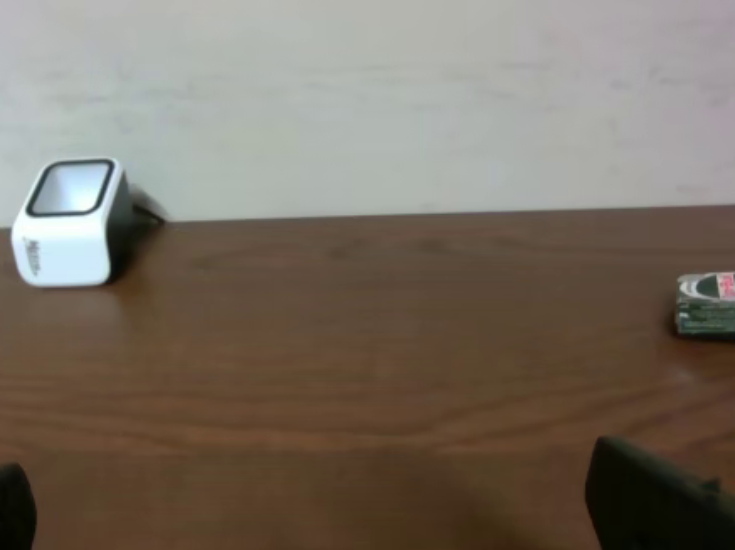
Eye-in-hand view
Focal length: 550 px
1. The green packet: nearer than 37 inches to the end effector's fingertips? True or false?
True
